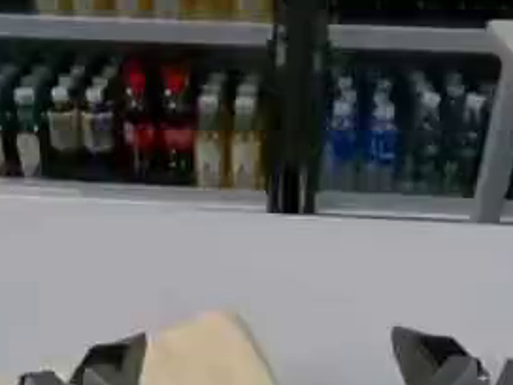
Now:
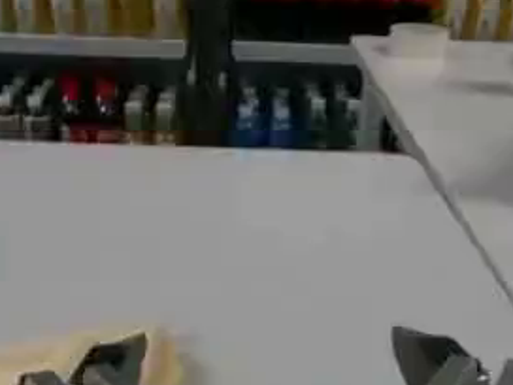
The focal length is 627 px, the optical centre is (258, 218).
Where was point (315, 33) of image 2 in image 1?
[434, 13]
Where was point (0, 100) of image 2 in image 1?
[56, 94]
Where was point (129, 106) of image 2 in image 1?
[203, 101]
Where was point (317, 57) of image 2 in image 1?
[438, 44]
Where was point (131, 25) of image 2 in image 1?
[207, 6]
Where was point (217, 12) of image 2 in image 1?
out of view
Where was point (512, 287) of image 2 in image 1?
out of view
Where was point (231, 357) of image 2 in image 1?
out of view
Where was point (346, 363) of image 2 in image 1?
out of view
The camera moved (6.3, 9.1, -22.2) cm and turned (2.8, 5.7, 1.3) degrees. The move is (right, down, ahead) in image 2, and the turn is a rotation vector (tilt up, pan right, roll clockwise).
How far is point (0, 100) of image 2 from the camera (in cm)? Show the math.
In image 1: (56, 94)
Lens distortion: small
With the camera's turn undone = (56, 94) rotated by (-2.8, -5.7, -1.3) degrees = (-16, 127)
Parallax in y = 127 - 100 = 27 px
Pixels from centre = 127 - 218 = -91 px
Depth = (focal length * move down - pixels from centre * move ahead) / parallax = (627 * 9.1 - (-91) * (-22.2)) / 27 = (5705.7 - 2020.2) / 27 = 3685.5 / 27 = 136.5 cm
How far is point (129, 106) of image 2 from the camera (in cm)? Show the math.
In image 1: (203, 101)
Lens distortion: small
With the camera's turn undone = (203, 101) rotated by (-2.8, -5.7, -1.3) degrees = (138, 133)
Parallax in y = 133 - 106 = 27 px
Pixels from centre = 133 - 218 = -85 px
Depth = (focal length * move down - pixels from centre * move ahead) / parallax = (627 * 9.1 - (-85) * (-22.2)) / 27 = (5705.7 - 1887) / 27 = 3818.7 / 27 = 141.4 cm
